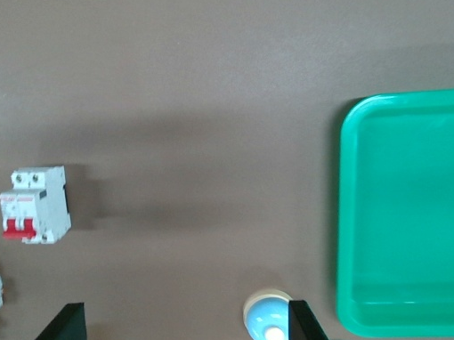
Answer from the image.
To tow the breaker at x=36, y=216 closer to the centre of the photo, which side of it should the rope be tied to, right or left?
right
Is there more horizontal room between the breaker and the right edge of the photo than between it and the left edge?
yes
